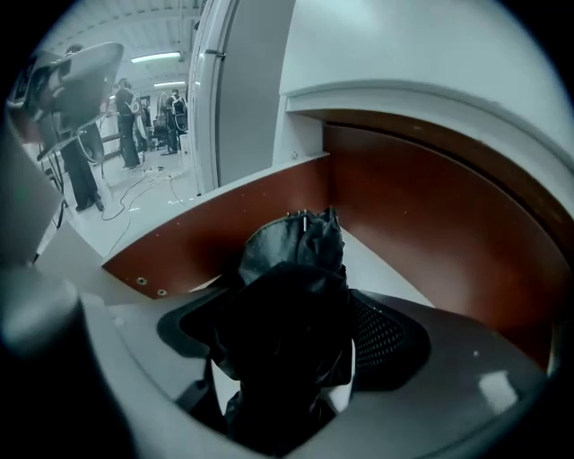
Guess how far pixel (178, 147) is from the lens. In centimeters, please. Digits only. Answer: 233.3
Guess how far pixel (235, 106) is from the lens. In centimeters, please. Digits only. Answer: 32.6
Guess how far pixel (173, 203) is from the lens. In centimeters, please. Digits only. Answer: 77.3
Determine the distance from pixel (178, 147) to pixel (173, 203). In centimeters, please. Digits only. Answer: 284.4
